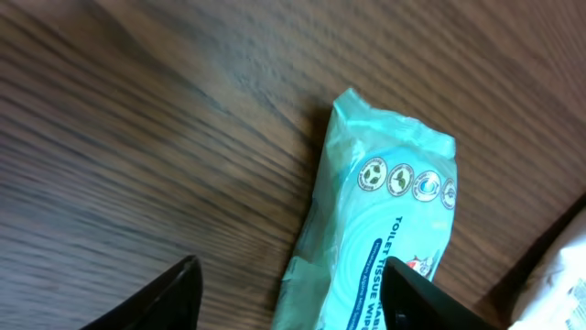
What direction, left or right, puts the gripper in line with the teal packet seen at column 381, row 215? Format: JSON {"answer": "right"}
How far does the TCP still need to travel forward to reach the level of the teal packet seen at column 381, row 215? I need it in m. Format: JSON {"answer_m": 0.032}
